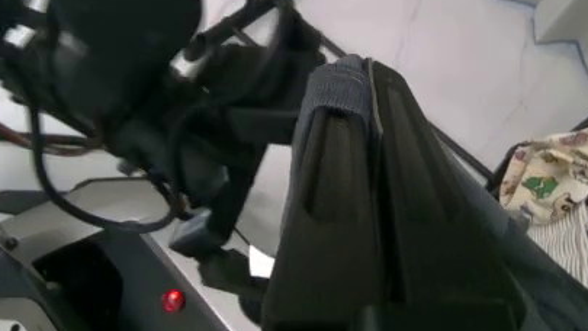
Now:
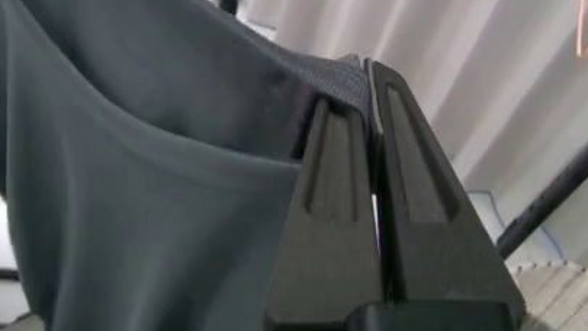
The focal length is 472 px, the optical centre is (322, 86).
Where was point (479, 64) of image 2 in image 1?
out of view
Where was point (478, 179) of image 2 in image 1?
[565, 28]
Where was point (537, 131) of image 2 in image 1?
out of view
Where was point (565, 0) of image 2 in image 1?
out of view
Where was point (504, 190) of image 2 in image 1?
out of view
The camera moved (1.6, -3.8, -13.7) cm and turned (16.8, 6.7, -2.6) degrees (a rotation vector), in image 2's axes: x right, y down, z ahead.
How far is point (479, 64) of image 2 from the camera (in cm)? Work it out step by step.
Same point in image 1: out of view, so can't triangulate
Depth by eye ≈ 134.0 cm
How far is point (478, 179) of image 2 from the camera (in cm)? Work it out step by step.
Same point in image 1: (565, 28)
Lens distortion: small
Without the rotation = (565, 28) rotated by (-16.8, -6.7, 2.6) degrees = (500, 177)
Disparity in x = 500 - 478 = 22 px
Pixels from centre = 500 - 322 = 178 px
Depth = (focal length × move right - pixels from centre × move ahead) / disparity = (472 × 1.6 - 178 × (-13.7)) / 22 = (755.2 - (-2438.6)) / 22 = 3193.8 / 22 = 145.2 cm
